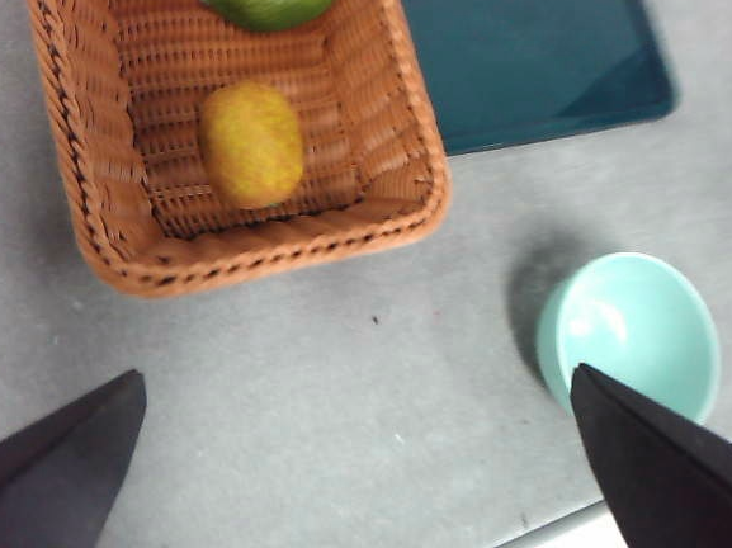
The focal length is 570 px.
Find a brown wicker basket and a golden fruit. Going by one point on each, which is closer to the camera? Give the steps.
Brown wicker basket: pixel (99, 193), depth: about 27.5 cm
Golden fruit: pixel (251, 146), depth: about 30.5 cm
Depths: 27.5 < 30.5
Closer: brown wicker basket
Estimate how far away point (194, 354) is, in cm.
33.0
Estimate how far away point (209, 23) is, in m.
0.363
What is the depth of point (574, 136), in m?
0.443
